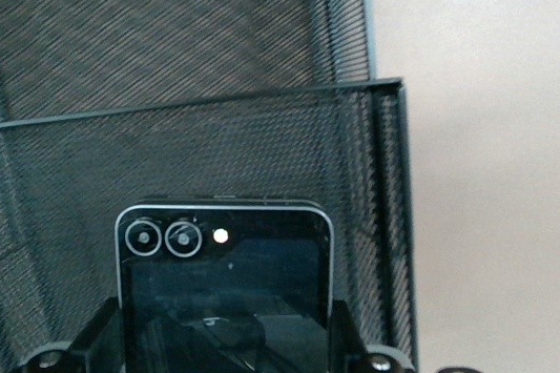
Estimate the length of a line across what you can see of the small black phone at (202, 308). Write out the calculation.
Physical size ≈ 7.4 cm
Edges: (121, 308), (329, 308)
Apparent size = 329 − 121 = 208 px
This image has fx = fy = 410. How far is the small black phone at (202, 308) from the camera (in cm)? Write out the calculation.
Depth = focal length × physical size ÷ apparent size = 410 × 7.4 ÷ 208 = 14.6 cm
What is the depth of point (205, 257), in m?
0.142
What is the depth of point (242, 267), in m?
0.142
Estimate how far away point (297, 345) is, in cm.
14.6
